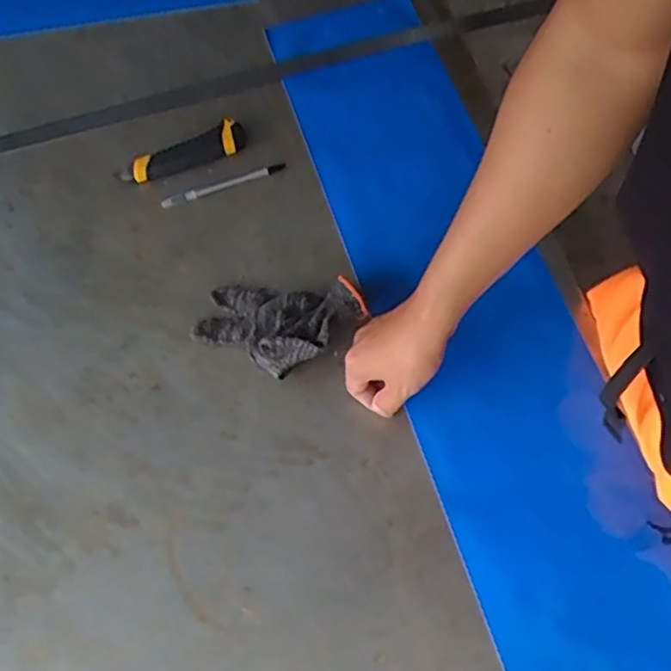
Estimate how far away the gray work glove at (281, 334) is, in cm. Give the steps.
Opposite edges: (192, 329), (369, 316)
Real size across the line of sight: about 18.2 cm
Size in pixels = sqrt((369 - 192)^2 + (329 - 316)^2) = 177 px
Focal length: about 680 px
Distance = focal length * real size / size in pixels = 680 * 18.2 / 177 = 69.9 cm
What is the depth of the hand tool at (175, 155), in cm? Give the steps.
Opposite edges: (122, 180), (243, 127)
Real size across the line of sight: about 15.6 cm
Size in pixels = sqrt((243 - 122)^2 + (180 - 127)^2) = 132 px
Distance = focal length * real size / size in pixels = 680 * 15.6 / 132 = 80.4 cm
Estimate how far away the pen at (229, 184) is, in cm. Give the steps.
Opposite edges: (160, 205), (285, 164)
Real size across the line of sight: about 15.3 cm
Size in pixels = sqrt((285 - 160)^2 + (205 - 164)^2) = 132 px
Distance = focal length * real size / size in pixels = 680 * 15.3 / 132 = 78.8 cm
